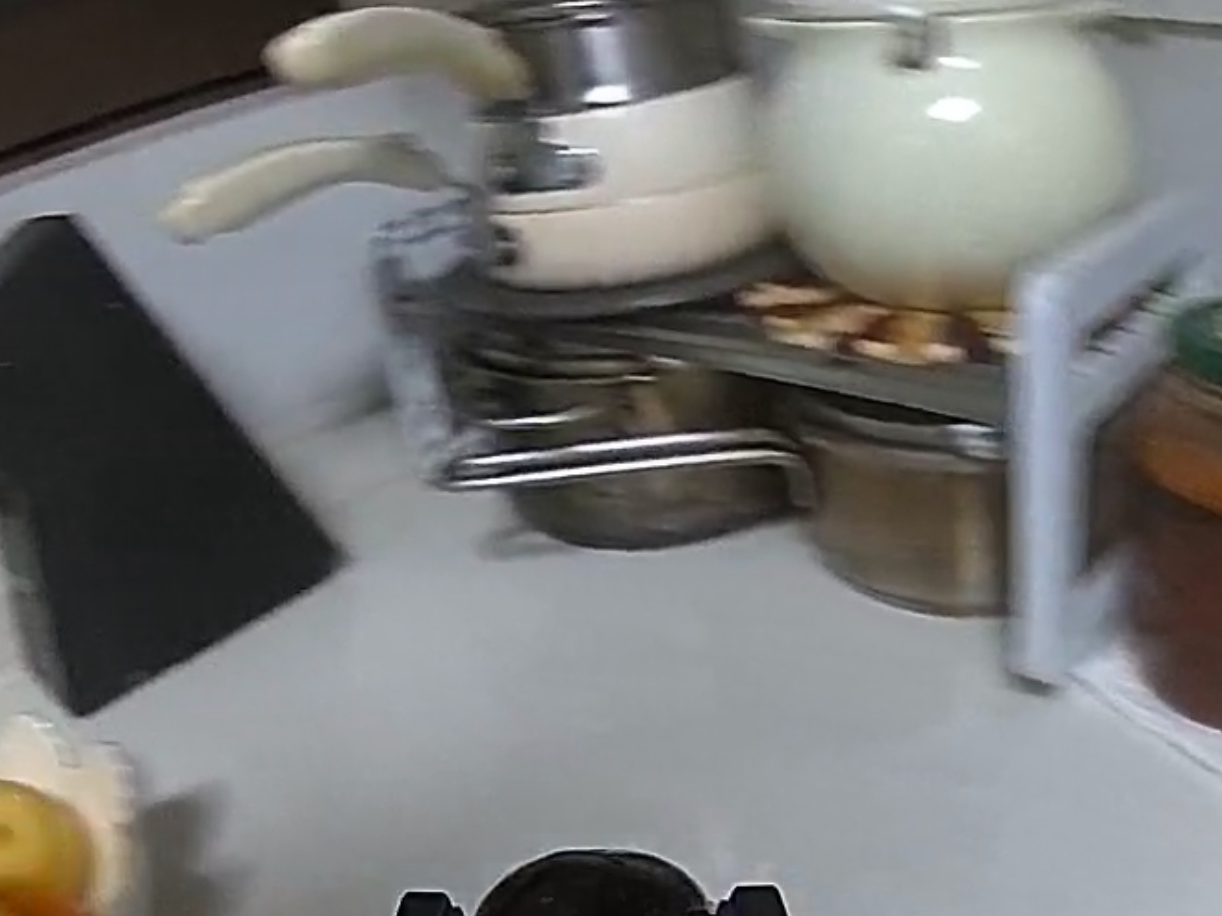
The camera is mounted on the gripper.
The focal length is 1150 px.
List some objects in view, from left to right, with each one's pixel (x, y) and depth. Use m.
white saucepan: [562, 240], 0.511 m
stainless steel pot: [588, 449], 0.529 m
stainless steel pot: [911, 508], 0.461 m

